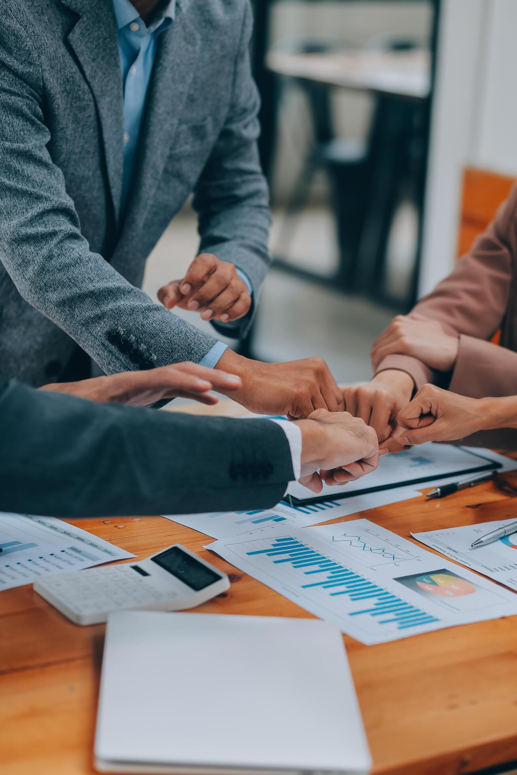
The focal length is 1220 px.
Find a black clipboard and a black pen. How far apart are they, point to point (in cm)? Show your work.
Black clipboard: at (393, 485), depth ≈ 144.7 cm
Black pen: at (460, 485), depth ≈ 144.4 cm
Gap in the image plane ≈ 7.9 cm
Depth gap = 144.7 - 144.4 = 0.3 cm
Total distance = √(gap in the image plane² + depth gap²) = √(7.9² + 0.3²) = 7.9 cm
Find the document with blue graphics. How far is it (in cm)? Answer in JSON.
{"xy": [290, 513], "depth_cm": 136.2}
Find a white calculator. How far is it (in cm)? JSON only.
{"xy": [135, 586], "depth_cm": 117.3}
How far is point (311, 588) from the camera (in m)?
1.202
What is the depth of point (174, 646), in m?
1.080
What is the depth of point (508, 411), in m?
1.499
